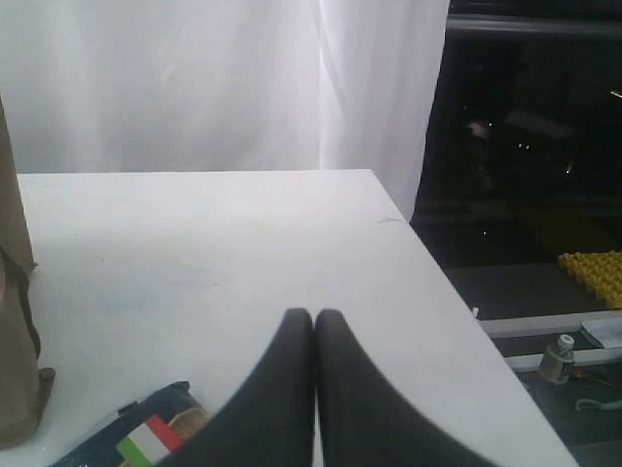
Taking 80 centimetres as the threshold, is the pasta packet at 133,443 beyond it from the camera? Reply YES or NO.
NO

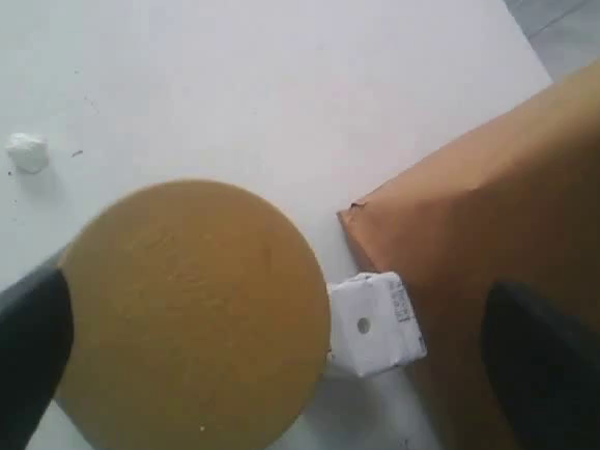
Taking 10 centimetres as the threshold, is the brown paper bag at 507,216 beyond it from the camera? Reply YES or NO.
YES

